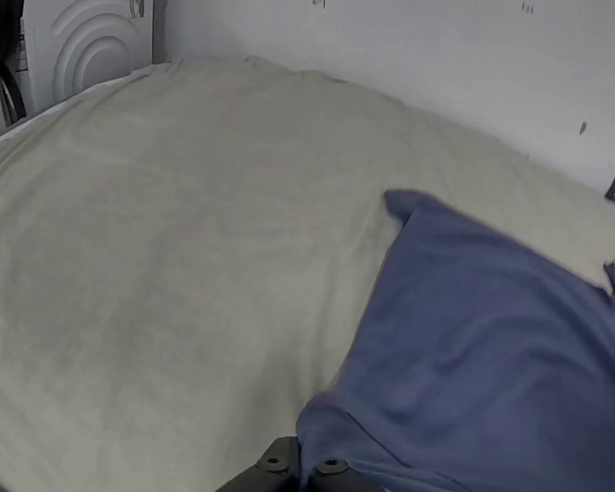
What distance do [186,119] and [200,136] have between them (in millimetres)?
92

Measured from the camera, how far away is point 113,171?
41.9 cm

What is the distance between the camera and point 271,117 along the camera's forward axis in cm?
63.5

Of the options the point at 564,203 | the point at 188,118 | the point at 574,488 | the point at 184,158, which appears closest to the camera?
the point at 574,488

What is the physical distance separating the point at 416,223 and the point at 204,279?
0.858 ft

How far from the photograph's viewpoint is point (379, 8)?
923 millimetres

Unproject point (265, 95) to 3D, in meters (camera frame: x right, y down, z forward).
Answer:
(-0.097, -0.358, 0.752)

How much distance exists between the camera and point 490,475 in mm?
200

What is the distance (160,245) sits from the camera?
0.330 m

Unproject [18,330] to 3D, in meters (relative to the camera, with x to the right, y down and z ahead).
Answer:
(-0.263, 0.067, 0.226)

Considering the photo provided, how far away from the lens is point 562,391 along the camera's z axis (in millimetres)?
266

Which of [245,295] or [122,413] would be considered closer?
[122,413]

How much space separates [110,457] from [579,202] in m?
1.093

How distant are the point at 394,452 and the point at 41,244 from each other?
15.94 inches

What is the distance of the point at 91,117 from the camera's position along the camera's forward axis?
0.549m

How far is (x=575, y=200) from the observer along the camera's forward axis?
74.4 cm

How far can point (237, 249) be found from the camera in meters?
0.341

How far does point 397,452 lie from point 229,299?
0.190 m

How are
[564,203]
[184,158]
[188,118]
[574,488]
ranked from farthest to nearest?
[564,203] → [188,118] → [184,158] → [574,488]

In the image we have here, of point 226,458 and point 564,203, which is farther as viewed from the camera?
point 564,203

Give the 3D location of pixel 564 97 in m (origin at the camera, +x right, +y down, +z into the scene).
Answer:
(0.847, -0.531, 0.858)

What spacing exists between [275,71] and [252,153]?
620 millimetres

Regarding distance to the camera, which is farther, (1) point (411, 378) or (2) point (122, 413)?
(1) point (411, 378)
